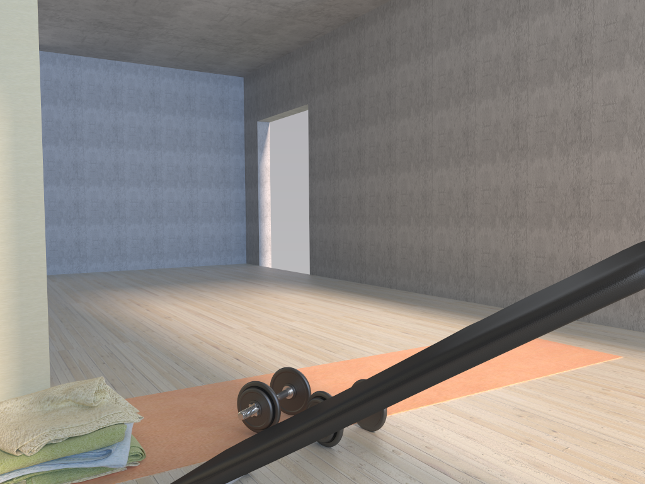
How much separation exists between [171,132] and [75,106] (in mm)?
1244

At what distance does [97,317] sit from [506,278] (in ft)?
10.0

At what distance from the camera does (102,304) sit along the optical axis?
4669 mm

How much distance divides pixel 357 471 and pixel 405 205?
12.6ft

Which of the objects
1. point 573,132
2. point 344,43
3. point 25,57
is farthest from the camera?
point 344,43

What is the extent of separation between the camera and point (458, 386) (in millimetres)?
2375

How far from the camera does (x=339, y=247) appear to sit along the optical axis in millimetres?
6239

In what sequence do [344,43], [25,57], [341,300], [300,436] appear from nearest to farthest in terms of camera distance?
[300,436] → [25,57] → [341,300] → [344,43]

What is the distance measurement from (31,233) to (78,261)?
5.36 m

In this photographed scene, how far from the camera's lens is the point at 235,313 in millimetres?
4170

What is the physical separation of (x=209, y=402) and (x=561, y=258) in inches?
107

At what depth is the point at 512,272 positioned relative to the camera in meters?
4.22

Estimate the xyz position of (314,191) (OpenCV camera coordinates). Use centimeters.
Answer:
(-9, -60, 665)

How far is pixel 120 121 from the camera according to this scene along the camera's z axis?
7.39 meters

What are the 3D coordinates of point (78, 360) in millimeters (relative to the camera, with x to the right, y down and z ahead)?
(-1245, 606, 2849)

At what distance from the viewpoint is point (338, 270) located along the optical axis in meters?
6.27

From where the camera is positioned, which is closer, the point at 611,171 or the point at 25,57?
the point at 25,57

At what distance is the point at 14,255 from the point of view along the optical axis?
218 cm

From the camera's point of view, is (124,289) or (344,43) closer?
(124,289)

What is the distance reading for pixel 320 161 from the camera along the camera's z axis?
256 inches

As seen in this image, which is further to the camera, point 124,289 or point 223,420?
point 124,289

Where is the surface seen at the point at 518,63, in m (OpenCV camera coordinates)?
(1.44, -1.31, 4.11)

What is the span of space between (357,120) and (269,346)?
337 centimetres
